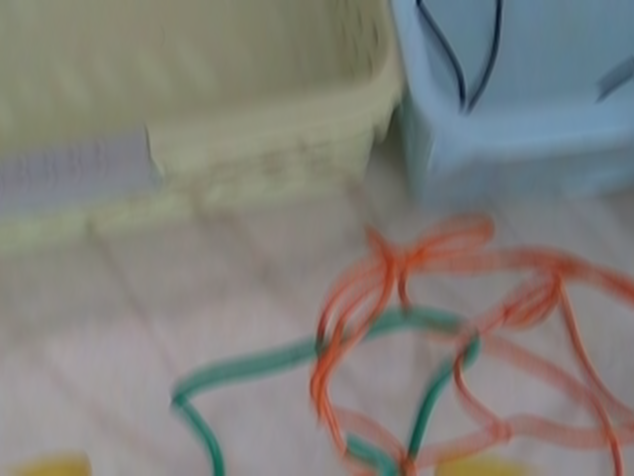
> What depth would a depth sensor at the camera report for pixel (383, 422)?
22.4 cm
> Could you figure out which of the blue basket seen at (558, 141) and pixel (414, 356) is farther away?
pixel (414, 356)
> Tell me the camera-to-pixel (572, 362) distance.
22.7 cm
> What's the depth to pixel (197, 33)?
25.9 cm
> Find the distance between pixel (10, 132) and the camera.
25.2 cm
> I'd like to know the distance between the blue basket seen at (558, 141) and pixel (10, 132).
19.0 cm
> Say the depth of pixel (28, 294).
23.8 cm
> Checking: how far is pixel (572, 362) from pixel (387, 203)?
7.6 cm
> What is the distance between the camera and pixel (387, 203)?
24.3 cm
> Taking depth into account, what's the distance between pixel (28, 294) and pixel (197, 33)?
11.1 cm
